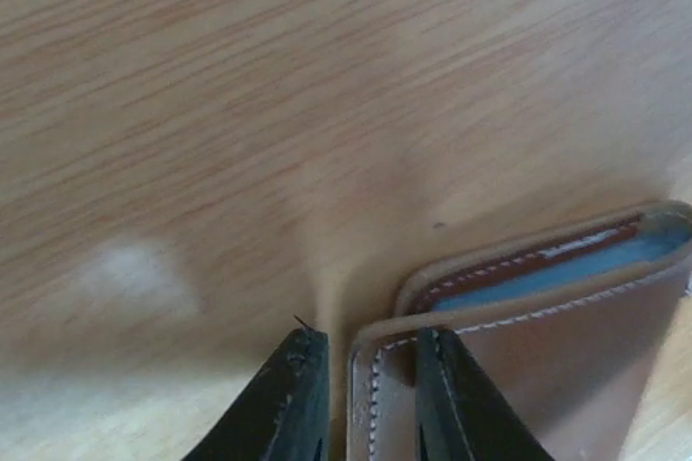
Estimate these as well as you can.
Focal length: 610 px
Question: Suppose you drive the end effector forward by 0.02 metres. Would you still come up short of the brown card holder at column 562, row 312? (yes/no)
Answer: No.

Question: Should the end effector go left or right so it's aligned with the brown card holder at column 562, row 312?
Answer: Right.

